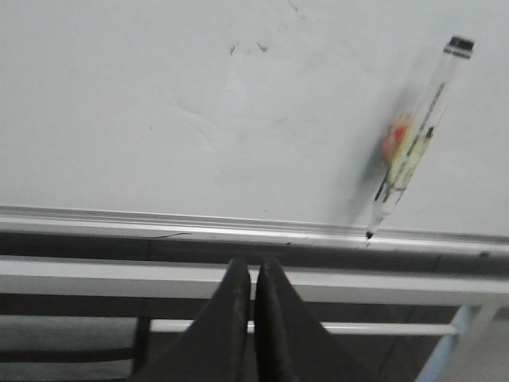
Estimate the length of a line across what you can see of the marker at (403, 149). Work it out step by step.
Physical span ≈ 11.8 cm
Opposite edges: (373, 210), (459, 37)
Span in the image = √((459 − 373)² + (210 − 37)²) = 193 px
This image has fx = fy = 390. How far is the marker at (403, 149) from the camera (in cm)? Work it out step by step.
Distance from the camera = focal length × physical span / span in the image = 390 × 11.8 / 193 = 23.8 cm
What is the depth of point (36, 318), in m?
0.306
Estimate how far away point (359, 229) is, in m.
0.307
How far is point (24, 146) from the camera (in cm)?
23.9
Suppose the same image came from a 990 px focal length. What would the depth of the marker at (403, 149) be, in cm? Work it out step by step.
Distance from the camera = focal length × physical span / span in the image = 990 × 11.8 / 193 = 60.5 cm
